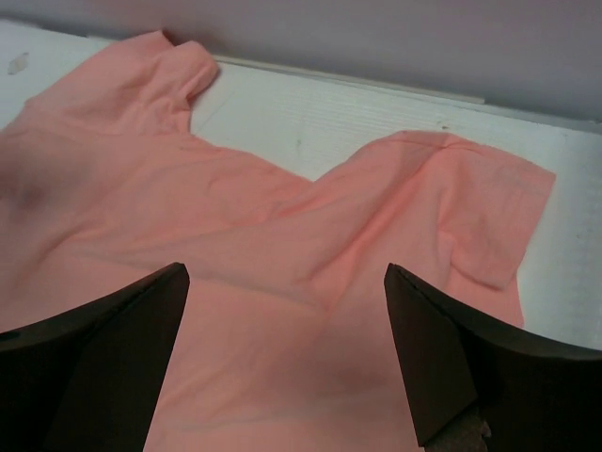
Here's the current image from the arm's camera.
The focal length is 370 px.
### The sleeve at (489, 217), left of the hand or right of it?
right

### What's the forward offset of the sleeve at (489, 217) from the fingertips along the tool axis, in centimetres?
12.3 centimetres

